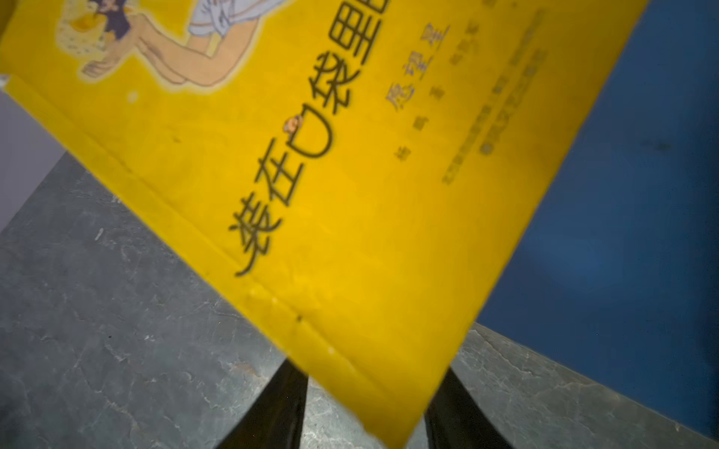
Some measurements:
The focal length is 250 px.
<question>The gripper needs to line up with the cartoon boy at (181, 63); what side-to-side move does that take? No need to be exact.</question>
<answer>left by 0.06 metres</answer>
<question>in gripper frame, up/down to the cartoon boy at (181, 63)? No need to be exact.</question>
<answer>up by 0.09 metres</answer>
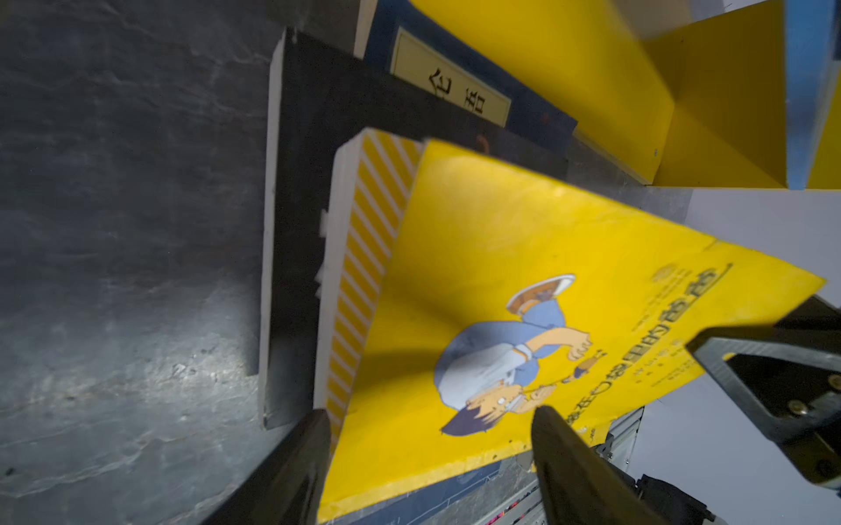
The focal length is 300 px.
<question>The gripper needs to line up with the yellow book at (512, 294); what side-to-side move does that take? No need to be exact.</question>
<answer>right by 0.03 metres</answer>
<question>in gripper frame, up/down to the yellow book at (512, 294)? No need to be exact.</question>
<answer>up by 0.04 metres</answer>
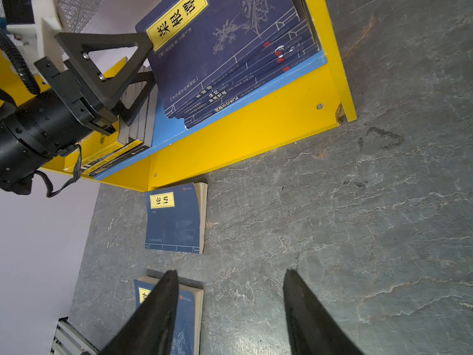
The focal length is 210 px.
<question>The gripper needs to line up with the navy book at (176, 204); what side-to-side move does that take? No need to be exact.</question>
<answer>left by 0.12 metres</answer>
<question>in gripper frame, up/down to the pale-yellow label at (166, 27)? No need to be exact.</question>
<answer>up by 0.11 metres</answer>
